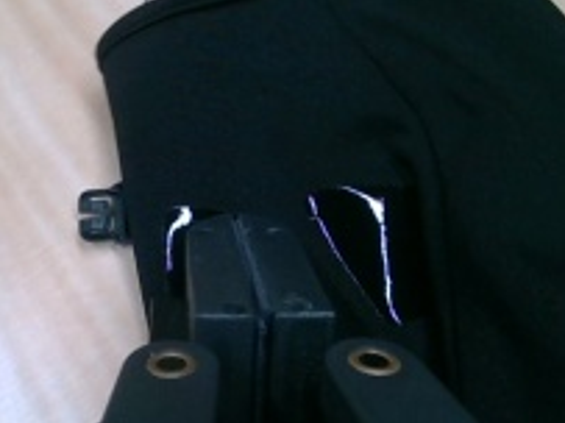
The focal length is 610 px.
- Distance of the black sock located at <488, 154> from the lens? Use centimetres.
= 11.9
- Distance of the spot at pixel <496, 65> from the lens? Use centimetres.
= 13.1
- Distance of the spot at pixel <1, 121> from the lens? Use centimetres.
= 13.4
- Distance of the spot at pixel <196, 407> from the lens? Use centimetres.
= 6.2
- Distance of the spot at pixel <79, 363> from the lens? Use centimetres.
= 10.9
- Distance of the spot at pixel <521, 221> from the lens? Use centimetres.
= 10.8
